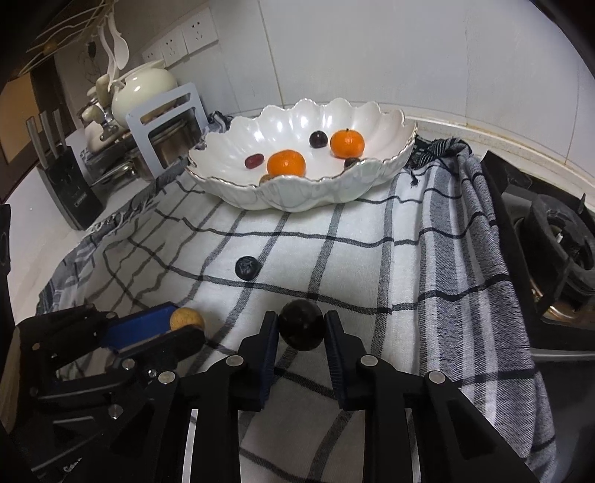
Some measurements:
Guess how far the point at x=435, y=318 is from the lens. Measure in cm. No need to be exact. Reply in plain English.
The image puts the point at x=435, y=318 at a depth of 13 centimetres.
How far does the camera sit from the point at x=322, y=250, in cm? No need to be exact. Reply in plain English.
The distance between the lens and the point at x=322, y=250 is 20 centimetres.
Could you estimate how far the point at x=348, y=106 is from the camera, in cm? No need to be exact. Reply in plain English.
Seen from the camera, the point at x=348, y=106 lies at a depth of 31 centimetres.
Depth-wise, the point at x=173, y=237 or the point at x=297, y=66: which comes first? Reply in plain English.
Checking the point at x=173, y=237 against the point at x=297, y=66, the one with less depth is the point at x=173, y=237.
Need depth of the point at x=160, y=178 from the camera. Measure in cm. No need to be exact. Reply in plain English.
The range from the camera to the point at x=160, y=178 is 34 centimetres.
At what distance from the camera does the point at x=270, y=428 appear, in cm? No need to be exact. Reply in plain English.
The point at x=270, y=428 sits 11 centimetres from the camera.
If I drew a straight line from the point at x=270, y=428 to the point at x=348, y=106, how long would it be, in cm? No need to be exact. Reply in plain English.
Straight-line distance, the point at x=270, y=428 to the point at x=348, y=106: 42 centimetres.
